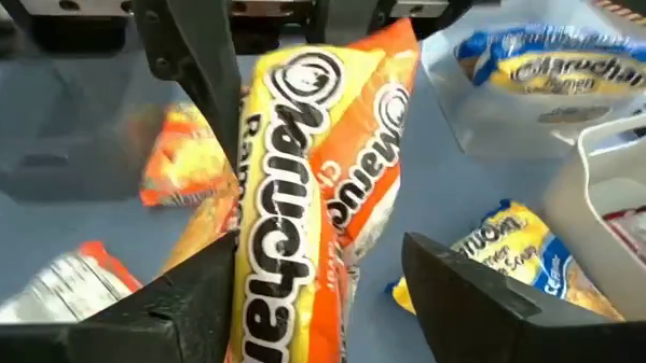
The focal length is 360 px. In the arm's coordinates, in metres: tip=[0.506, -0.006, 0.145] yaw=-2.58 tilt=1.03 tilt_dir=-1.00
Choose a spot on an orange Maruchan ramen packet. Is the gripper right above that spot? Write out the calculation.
Orange Maruchan ramen packet: at (328, 89)
Spot straight below the gripper: (333, 252)
Error right in the picture ≈ -0.002 m
Error up in the picture ≈ 0.026 m
Picture right, in the arm's axes = (cos(yaw), sin(yaw)) = (cos(-2.58), sin(-2.58)) = (-0.846, -0.533)
Picture up, in the arm's axes = (-sin(yaw), cos(yaw)) = (0.533, -0.846)
Move = error right * picture right + error up * picture up = -0.002 * (-0.846, -0.533) + 0.026 * (0.533, -0.846) = (0.016, -0.021) m
Goal = tip + move = (0.506, -0.006) + (0.016, -0.021) = (0.522, -0.027) m
Length of the move = sqrt(0.016^2 + (-0.021)^2) = 0.026 m
Lined up (within 0.02 m)? 0.026 >= 0.02, so no
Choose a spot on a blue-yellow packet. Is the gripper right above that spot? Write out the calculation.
Blue-yellow packet: at (534, 58)
Spot straight below the gripper: (333, 252)
Error right in the picture ≈ 0.151 m
Error up in the picture ≈ 0.170 m
Picture right, in the arm's axes = (cos(yaw), sin(yaw)) = (cos(-2.58), sin(-2.58)) = (-0.846, -0.533)
Picture up, in the arm's axes = (-sin(yaw), cos(yaw)) = (0.533, -0.846)
Move = error right * picture right + error up * picture up = 0.151 * (-0.846, -0.533) + 0.170 * (0.533, -0.846) = (-0.037, -0.224) m
Goal = tip + move = (0.506, -0.006) + (-0.037, -0.224) = (0.469, -0.230) m
Length of the move = sqrt((-0.037)^2 + (-0.224)^2) = 0.227 m
Lined up (within 0.02 m)? 0.227 >= 0.02, so no
